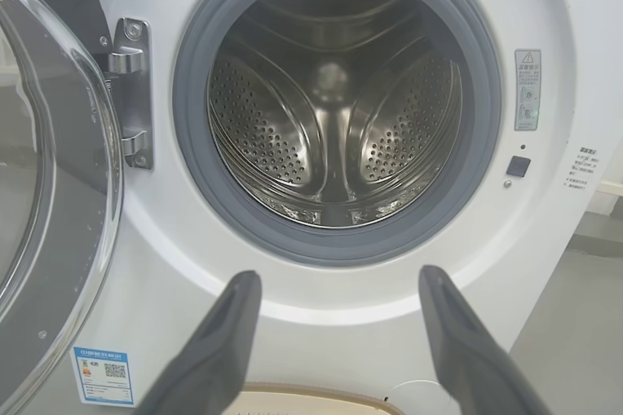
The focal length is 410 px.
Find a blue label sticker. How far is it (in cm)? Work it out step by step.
Position in the image: (102, 366)
Endpoints: (77, 376), (130, 376)
Size in pixels = 130 - 77 = 53 px
True size ≈ 6.9 cm
Distance from the camera = focal length * true size / size in pixels = 410 * 6.9 / 53 = 53.4 cm
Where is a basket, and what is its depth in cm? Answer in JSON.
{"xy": [269, 407], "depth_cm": 49.9}
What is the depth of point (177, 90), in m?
0.355
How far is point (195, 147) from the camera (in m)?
0.383
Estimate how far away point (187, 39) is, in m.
0.340
